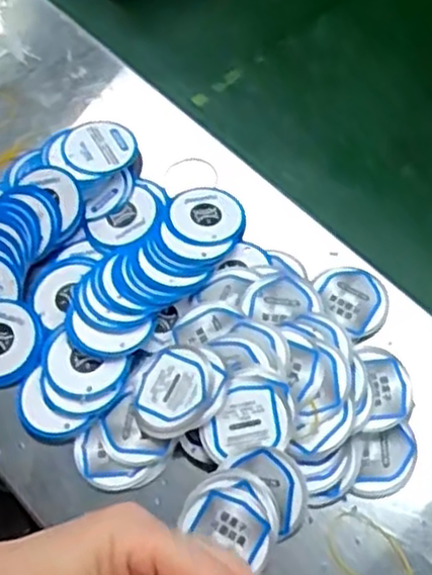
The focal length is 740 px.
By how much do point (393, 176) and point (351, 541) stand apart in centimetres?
24.2

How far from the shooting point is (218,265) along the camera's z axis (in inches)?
17.76

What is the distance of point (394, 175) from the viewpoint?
494mm

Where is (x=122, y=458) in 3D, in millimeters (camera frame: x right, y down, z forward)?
(-50, 92, 407)

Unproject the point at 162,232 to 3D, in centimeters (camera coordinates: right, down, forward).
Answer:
(-3.2, -3.4, 45.8)

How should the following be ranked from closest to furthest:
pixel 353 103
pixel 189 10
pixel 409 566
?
pixel 409 566
pixel 353 103
pixel 189 10

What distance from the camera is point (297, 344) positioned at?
41.3cm

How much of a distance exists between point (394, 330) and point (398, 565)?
0.13 m

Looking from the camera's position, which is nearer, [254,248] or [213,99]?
[254,248]

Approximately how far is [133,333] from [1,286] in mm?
89

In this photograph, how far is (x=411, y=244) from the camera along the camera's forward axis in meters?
0.47

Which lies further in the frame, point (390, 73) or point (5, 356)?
point (390, 73)

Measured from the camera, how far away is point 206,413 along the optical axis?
397 mm

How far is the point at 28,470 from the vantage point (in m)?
0.41

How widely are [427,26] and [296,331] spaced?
0.28m

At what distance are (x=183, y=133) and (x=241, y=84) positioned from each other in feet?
0.27

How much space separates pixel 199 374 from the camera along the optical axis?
1.348 ft

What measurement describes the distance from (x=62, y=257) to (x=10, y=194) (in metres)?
0.05

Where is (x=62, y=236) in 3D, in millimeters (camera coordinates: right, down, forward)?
(-96, -32, 473)

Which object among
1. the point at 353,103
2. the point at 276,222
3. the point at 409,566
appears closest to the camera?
the point at 409,566

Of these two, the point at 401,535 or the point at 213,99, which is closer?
the point at 401,535

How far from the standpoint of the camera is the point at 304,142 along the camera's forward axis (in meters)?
0.51

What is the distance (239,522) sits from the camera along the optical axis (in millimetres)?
377
